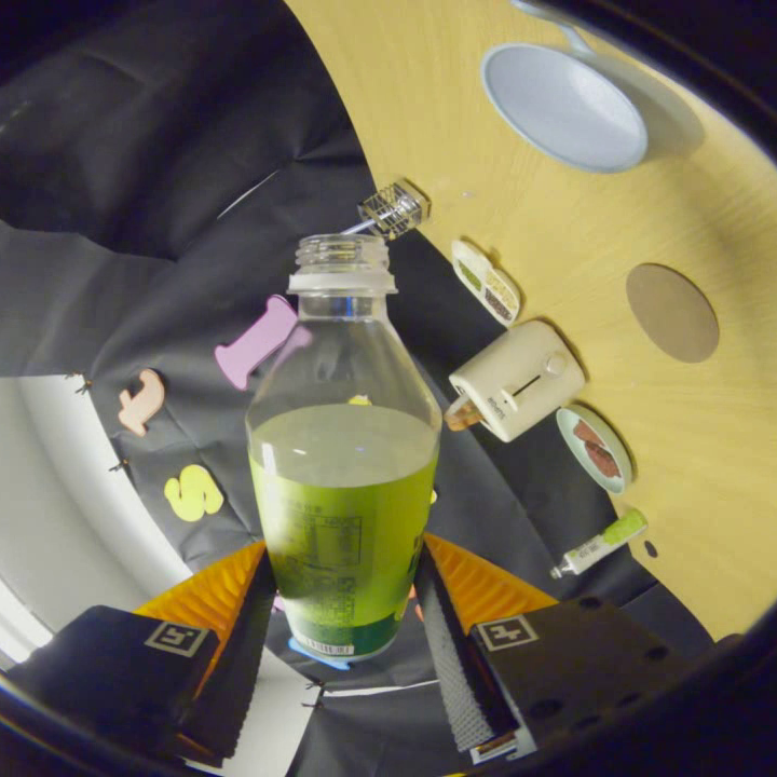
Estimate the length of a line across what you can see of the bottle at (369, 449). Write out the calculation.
True size ≈ 5.1 cm
Edge pixels: (248, 435), (436, 457)
Apparent size = √((436 - 248)² + (457 - 435)²) = 189 px
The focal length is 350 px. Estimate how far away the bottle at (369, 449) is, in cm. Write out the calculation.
Depth = focal length × true size / apparent size = 350 × 5.1 / 189 = 9.4 cm
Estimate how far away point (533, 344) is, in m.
0.42
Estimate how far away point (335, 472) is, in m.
0.08
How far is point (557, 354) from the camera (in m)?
0.41
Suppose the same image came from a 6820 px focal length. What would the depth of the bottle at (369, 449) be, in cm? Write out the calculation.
Depth = focal length × true size / apparent size = 6820 × 5.1 / 189 = 184.0 cm
